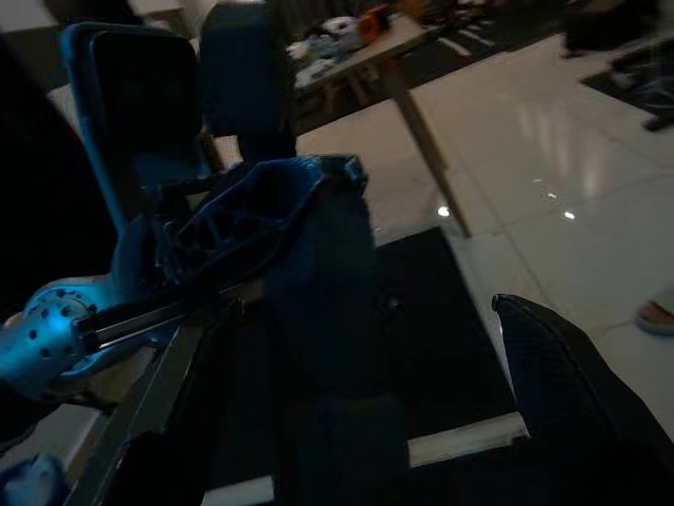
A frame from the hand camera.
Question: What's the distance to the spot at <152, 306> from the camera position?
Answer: Approximately 164 mm

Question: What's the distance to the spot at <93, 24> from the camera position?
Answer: Approximately 152 mm

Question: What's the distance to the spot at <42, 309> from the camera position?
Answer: Approximately 222 mm

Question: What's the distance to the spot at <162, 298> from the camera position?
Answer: Approximately 159 mm

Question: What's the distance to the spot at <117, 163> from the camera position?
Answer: Approximately 169 mm

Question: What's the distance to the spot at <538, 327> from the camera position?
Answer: Approximately 88 mm

